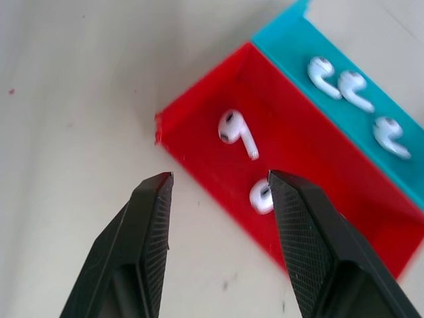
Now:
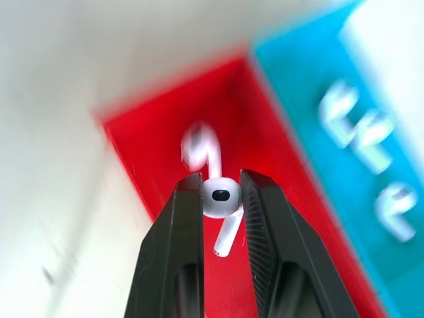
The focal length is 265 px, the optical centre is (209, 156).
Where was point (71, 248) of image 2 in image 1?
hidden
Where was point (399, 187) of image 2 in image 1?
[386, 119]
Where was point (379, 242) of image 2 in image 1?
[387, 165]
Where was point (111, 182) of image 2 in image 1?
hidden
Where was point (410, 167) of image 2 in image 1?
[388, 102]
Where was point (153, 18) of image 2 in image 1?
[155, 36]
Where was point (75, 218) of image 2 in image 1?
hidden
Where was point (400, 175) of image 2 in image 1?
[383, 110]
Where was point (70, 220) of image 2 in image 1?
hidden
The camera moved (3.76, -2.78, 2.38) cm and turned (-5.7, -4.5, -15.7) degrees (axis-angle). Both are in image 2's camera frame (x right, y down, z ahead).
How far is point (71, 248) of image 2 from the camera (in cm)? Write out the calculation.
Same point in image 1: hidden, so can't triangulate
Depth by eye ≈ 14.7 cm
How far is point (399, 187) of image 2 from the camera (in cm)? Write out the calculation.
Same point in image 1: (386, 119)
Lens distortion: small
Corrected for the turn = (386, 119) rotated by (5.7, 4.5, 15.7) degrees = (427, 145)
Parallax in y = 145 − 187 = -42 px
Pixels from centre = 145 − 156 = -11 px
Depth = (focal length × move down − pixels from centre × move ahead) ÷ parallax = (265 × (-2.78) − (-11) × 2.38) ÷ (-42) = (-736.7 − (-26.18)) ÷ (-42) = -710.52 ÷ (-42) = 16.9 cm
